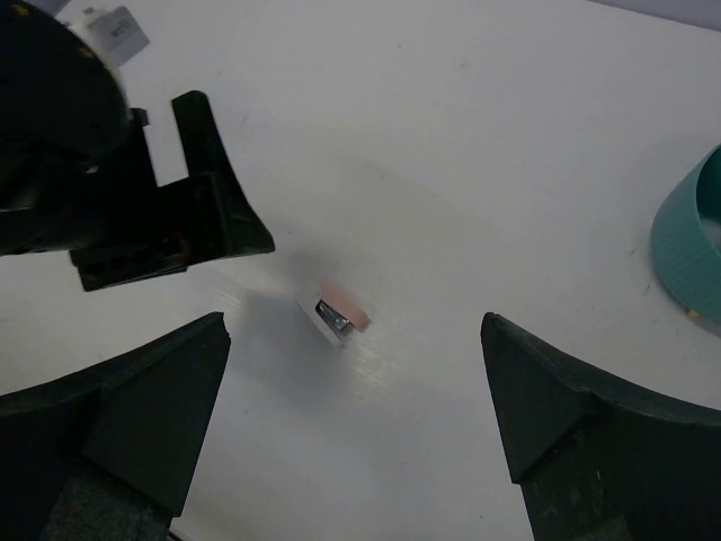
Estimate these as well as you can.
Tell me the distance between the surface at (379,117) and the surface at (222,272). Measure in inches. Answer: Roughly 9.5 inches.
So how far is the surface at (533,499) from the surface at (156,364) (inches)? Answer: Roughly 3.7 inches.
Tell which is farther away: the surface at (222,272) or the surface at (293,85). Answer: The surface at (293,85).
